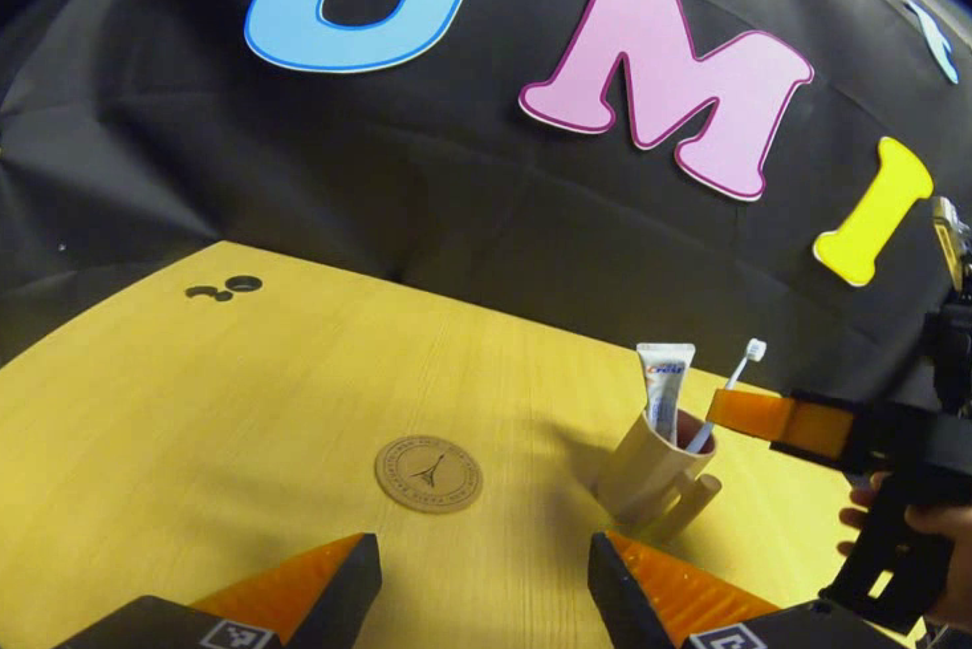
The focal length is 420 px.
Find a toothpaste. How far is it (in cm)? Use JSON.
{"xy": [667, 381], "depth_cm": 31.7}
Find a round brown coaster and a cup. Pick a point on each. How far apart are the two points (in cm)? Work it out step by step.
Round brown coaster: at (427, 473), depth: about 32.7 cm
Cup: at (653, 470), depth: about 30.7 cm
Offset in the image plane: about 17.8 cm
Depth offset = 32.7 - 30.7 = 2.0 cm
Total distance = sqrt(offset in the image plane^2 + depth offset^2) = sqrt(17.8^2 + 2.0^2) = 17.9 cm
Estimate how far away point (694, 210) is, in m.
0.495
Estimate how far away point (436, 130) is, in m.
0.455
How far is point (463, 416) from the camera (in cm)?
40.7
